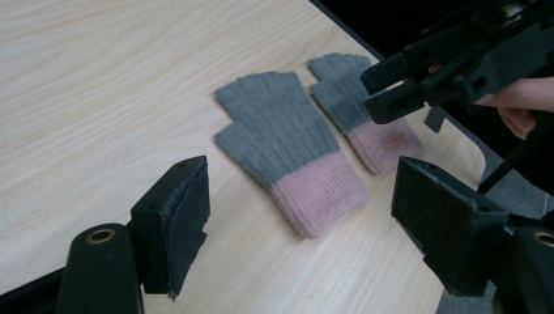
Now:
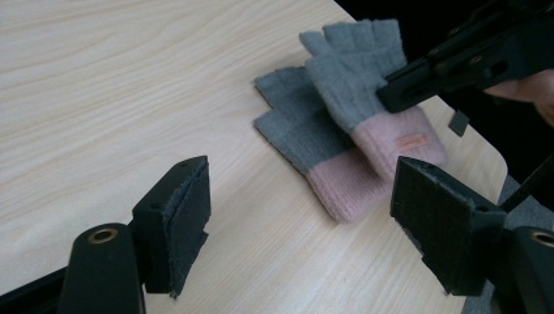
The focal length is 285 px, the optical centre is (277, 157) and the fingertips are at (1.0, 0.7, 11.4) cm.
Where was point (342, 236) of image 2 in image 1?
[308, 251]
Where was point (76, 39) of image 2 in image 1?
[19, 62]
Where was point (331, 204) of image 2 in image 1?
[295, 220]
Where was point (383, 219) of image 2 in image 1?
[352, 230]
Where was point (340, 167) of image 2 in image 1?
[305, 179]
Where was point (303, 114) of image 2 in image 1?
[267, 125]
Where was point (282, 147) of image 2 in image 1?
[244, 162]
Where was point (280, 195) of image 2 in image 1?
[243, 213]
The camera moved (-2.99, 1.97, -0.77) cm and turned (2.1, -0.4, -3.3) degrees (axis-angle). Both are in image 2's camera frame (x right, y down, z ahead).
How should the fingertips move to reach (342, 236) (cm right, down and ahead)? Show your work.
Same point in image 1: (308, 251)
Lens distortion: small
With the camera's turn undone = (308, 251) rotated by (-2.1, 0.4, 3.3) degrees = (305, 265)
Shift in x = 305 - 342 = -37 px
Pixels from centre = 305 - 277 = 28 px
Depth = (focal length * move right - pixels from centre * move ahead) / shift = (285 * (-2.99) - 28 * (-0.77)) / (-37) = (-852.15 - (-21.56)) / (-37) = -830.59 / (-37) = 22.4 cm
Right of the camera = (x - centre x) * depth / focal length = (342 - 277) * 22.4 / 285 = 5.1 cm
Down from the camera = (y - centre y) * depth / focal length = (236 - 157) * 22.4 / 285 = 6.2 cm
From the fingertips = (right, down, depth) - fingertips = (5.1, 6.2, 22.4) - (1.0, 0.7, 11.4) = (4.1, 5.5, 11.0) cm
Would closing now pinch that exact spot? no
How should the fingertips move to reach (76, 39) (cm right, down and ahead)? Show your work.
Same point in image 1: (19, 62)
Lens distortion: small
With the camera's turn undone = (19, 62) rotated by (-2.1, 0.4, 3.3) degrees = (31, 60)
Shift in x = 31 - 76 = -45 px
Pixels from centre = 31 - 277 = -246 px
Depth = (focal length * move right - pixels from centre * move ahead) / shift = (285 * (-2.99) - (-246) * (-0.77)) / (-45) = (-852.15 - 189.42) / (-45) = -1041.57 / (-45) = 23.1 cm
Right of the camera ≈ -16.5 cm
Down from the camera ≈ -9.6 cm
From the fingertips = (right, down, depth) - fingertips = (-16.5, -9.6, 23.1) - (1.0, 0.7, 11.4) = (-17.5, -10.3, 11.7) cm
Would closing now pinch that exact spot? no
